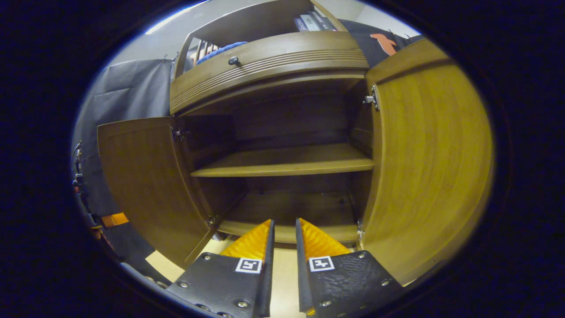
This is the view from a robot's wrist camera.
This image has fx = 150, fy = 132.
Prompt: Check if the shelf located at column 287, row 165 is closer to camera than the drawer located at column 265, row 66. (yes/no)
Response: no

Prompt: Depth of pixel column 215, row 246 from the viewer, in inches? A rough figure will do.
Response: 17 in

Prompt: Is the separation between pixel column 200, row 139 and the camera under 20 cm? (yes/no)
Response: no

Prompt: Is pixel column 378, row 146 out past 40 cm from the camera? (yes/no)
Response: no

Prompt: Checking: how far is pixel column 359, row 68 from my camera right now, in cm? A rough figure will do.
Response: 18 cm

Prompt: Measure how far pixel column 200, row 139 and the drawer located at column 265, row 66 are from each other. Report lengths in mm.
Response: 341 mm

